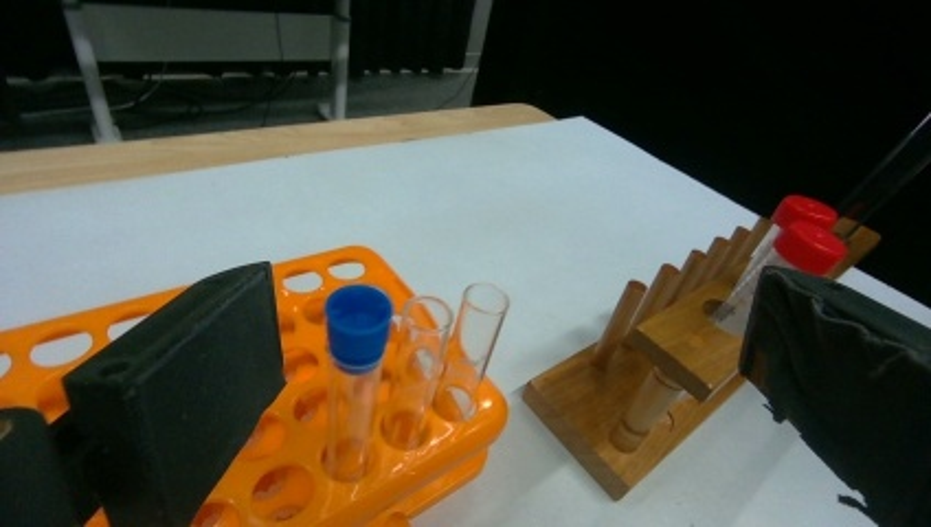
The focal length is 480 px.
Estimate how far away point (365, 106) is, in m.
2.090
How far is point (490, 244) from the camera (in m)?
0.361
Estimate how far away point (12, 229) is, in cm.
27.4
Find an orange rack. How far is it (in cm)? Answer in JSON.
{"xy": [275, 488], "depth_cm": 15.2}
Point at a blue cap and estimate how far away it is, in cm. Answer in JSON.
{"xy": [361, 310], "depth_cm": 11.8}
